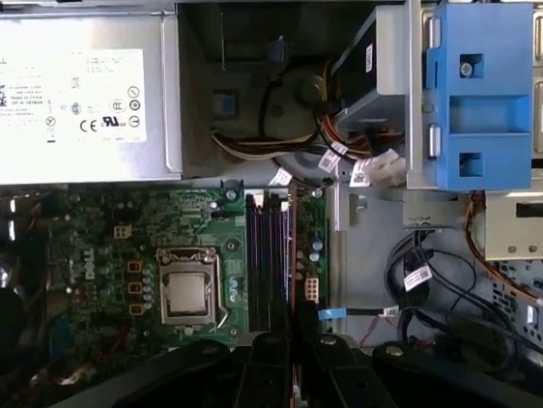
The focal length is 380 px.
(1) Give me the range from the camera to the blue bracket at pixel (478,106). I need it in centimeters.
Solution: Depth: 17.5 centimeters.
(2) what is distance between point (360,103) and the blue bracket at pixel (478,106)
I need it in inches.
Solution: My estimate is 2.3 inches.
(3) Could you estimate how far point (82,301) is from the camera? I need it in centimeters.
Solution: It's roughly 32.5 centimeters from the lens.
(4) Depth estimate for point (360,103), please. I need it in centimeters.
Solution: Roughly 20.9 centimeters from the viewpoint.
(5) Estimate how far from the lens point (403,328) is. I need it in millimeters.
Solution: Its depth is about 308 millimeters.
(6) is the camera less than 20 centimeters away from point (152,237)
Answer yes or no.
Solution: no
